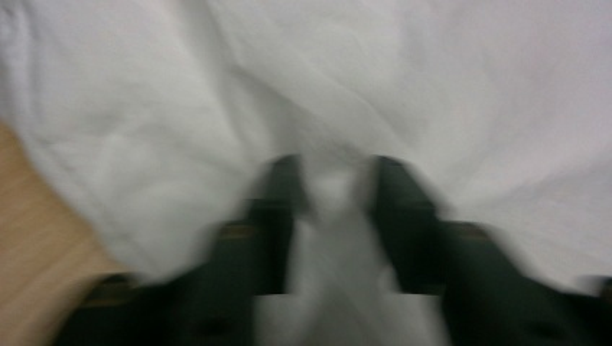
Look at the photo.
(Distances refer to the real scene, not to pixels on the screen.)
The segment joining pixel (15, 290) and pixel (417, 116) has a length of 16.3 cm.
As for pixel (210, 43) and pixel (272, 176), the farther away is pixel (210, 43).
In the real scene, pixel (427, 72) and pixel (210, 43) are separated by 10.1 cm, point to point.
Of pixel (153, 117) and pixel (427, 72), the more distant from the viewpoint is pixel (427, 72).
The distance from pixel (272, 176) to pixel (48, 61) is 11.5 cm.
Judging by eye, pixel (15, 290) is 10.5 cm from the camera.
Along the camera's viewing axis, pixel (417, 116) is 13.5 cm out.
